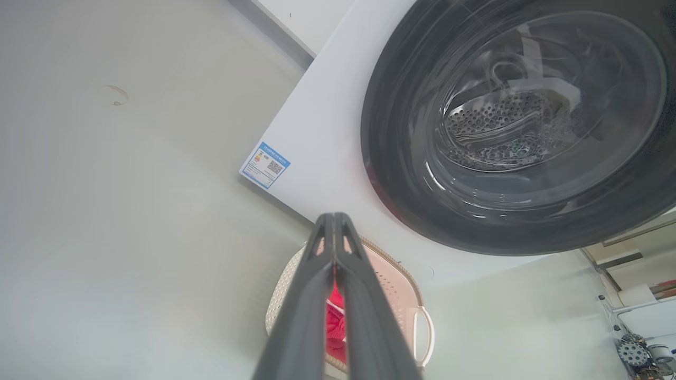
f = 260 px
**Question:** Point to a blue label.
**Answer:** 264,164

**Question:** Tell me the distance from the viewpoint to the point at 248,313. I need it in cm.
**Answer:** 47.5

